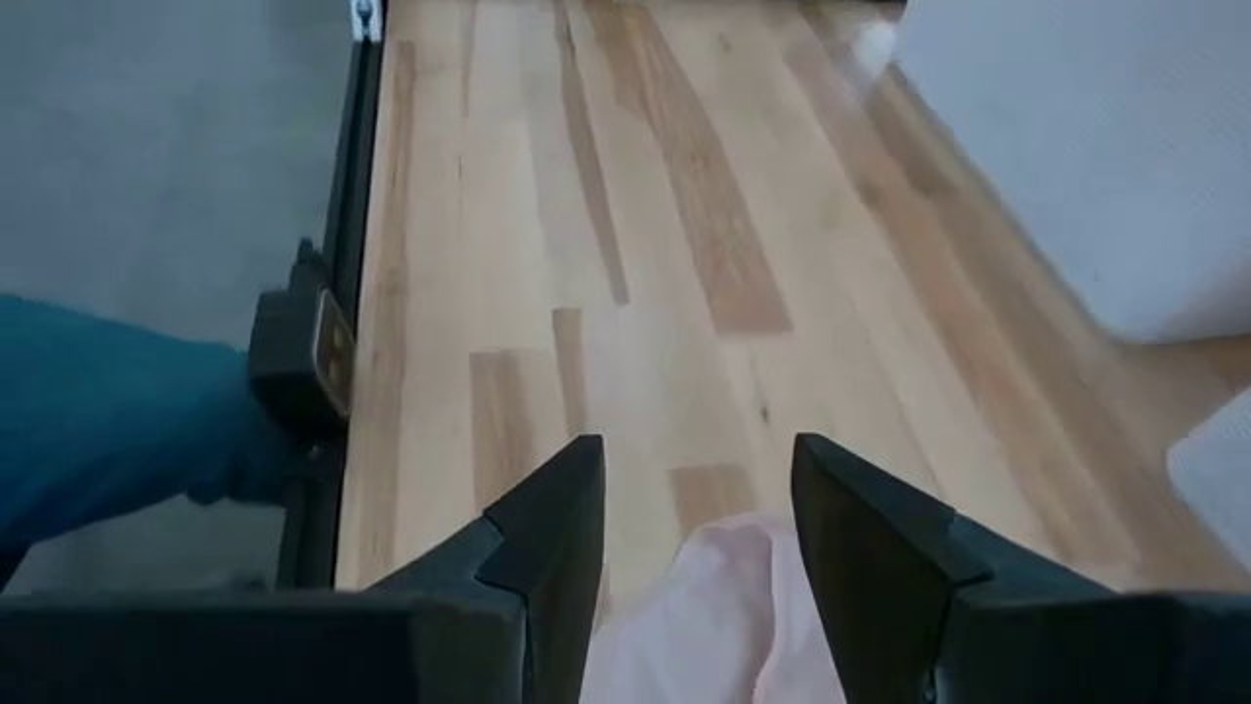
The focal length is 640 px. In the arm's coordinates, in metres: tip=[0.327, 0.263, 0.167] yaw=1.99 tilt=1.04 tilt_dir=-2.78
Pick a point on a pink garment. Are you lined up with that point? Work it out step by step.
Pink garment: pixel (718, 638)
Spot straight below the gripper: (622, 678)
Error right in the picture ~ 0.039 m
Error up in the picture ~ 0.016 m
Picture right, in the arm's axes = (cos(yaw), sin(yaw)) = (cos(1.99), sin(1.99)) = (-0.407, 0.913)
Picture up, in the arm's axes = (-sin(yaw), cos(yaw)) = (-0.913, -0.407)
Move = error right * picture right + error up * picture up = 0.039 * (-0.407, 0.913) + 0.016 * (-0.913, -0.407) = (-0.030, 0.029) m
Target = tip + move = (0.327, 0.263) + (-0.030, 0.029) = (0.297, 0.292) m
Distance to move = sqrt((-0.030)**2 + 0.029**2) = 0.042 m
Lined up (within 0.02 m)? 0.042 >= 0.02, so no
